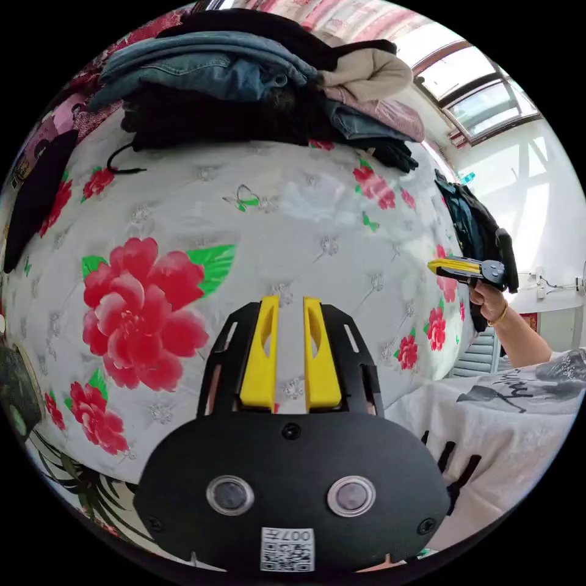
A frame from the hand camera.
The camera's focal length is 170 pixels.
Question: Need depth of the spot at (303, 143) from the camera. In cm, please.
Answer: Close to 26.3 cm.

Question: What's the camera's distance to the spot at (208, 265)? In cm, please.
Answer: I'd estimate 18.5 cm.

Question: Report the depth value at the spot at (293, 148). In cm, please.
Answer: 26.0 cm, roughly.

Question: If you measured straight from the spot at (151, 227) to the spot at (414, 229) with a ruler, what would you get? In cm, please.
Answer: Roughly 54.4 cm.

Question: Work out how far the spot at (245, 201) is from the camera's viewpoint. In cm, please.
Answer: Its depth is about 21.2 cm.

Question: Please tell me the depth of the spot at (151, 227) as seen from the camera. In cm, please.
Answer: That's 16.0 cm.

Question: The spot at (245, 201) and the spot at (293, 148): distance? In cm, please.
Answer: About 17.9 cm apart.

Question: How far do you reckon the spot at (173, 376) is from the spot at (208, 265)? In cm, please.
Answer: The distance is about 13.8 cm.

